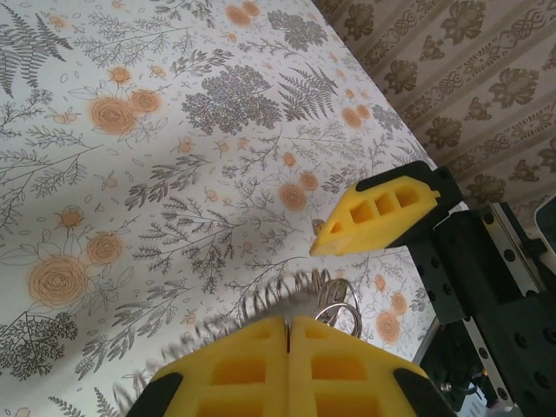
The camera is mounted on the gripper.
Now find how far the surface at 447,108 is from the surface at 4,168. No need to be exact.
Around 68 centimetres.

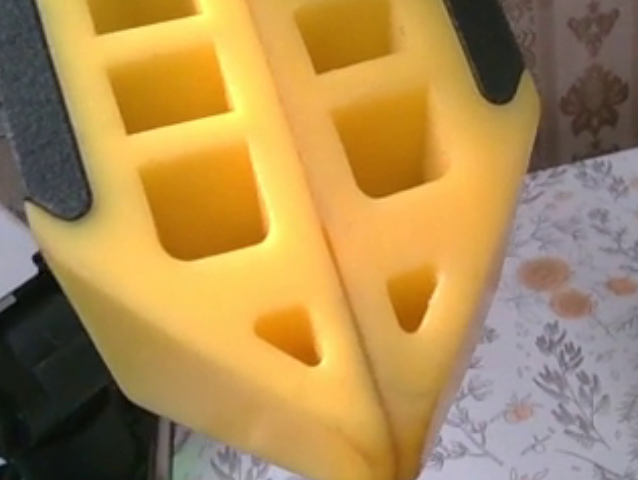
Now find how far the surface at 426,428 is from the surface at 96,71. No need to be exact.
Around 5 centimetres.

